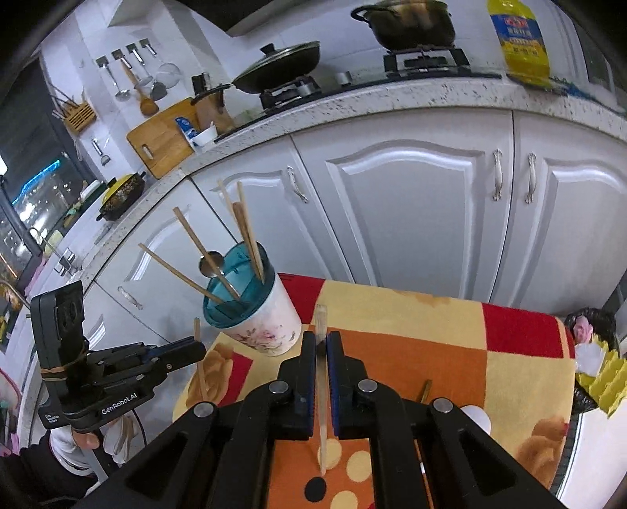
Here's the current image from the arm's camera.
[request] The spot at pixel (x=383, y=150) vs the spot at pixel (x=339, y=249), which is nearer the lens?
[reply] the spot at pixel (x=383, y=150)
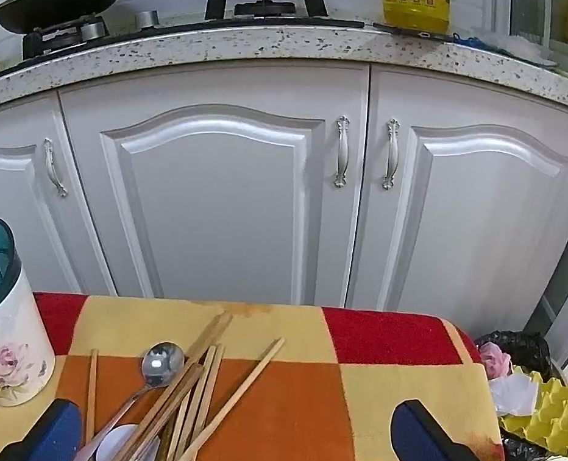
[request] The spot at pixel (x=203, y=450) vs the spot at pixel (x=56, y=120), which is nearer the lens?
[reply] the spot at pixel (x=203, y=450)
